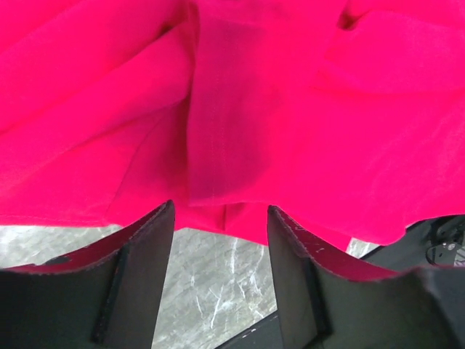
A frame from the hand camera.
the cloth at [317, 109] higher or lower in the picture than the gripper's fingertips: higher
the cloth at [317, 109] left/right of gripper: right
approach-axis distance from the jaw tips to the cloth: 9 cm
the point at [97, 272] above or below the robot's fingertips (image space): below
